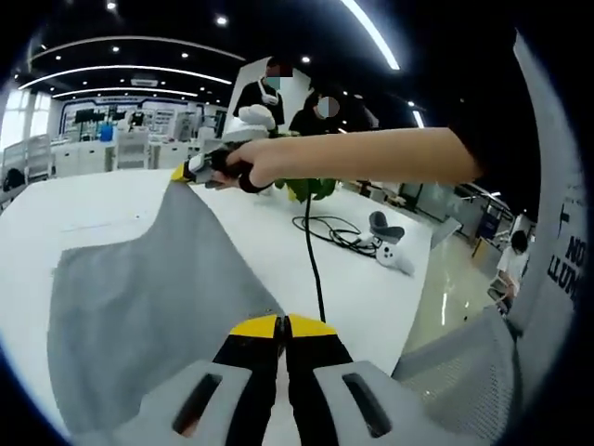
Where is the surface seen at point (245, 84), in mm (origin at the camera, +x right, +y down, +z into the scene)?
(-899, -2755, 3032)

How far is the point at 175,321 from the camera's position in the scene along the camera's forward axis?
0.663 ft

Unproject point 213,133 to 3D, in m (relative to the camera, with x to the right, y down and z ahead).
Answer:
(-1.324, -1.576, 2.909)

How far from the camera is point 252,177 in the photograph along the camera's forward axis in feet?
0.82

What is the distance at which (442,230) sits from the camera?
3.364 ft

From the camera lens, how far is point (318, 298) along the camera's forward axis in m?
0.34

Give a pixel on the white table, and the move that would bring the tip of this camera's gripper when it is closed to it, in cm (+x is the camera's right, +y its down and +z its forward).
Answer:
(370, 279), offset (19.7, 8.0, 32.1)

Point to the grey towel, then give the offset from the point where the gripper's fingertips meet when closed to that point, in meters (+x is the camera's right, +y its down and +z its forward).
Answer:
(148,296), offset (-0.207, 0.053, 0.096)

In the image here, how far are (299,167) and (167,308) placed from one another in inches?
10.01

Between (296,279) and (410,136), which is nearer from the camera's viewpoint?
(410,136)

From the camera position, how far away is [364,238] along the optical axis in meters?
0.60

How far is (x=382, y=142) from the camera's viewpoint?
0.19 meters

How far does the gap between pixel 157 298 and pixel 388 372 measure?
1.164 ft

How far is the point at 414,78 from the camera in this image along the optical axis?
6.885 feet

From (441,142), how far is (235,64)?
4935 mm

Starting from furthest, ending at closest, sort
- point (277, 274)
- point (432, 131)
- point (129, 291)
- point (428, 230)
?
point (428, 230), point (277, 274), point (129, 291), point (432, 131)

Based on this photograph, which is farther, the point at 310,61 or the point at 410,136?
the point at 310,61

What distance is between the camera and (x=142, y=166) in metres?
1.89

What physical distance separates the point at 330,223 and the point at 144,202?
664 mm
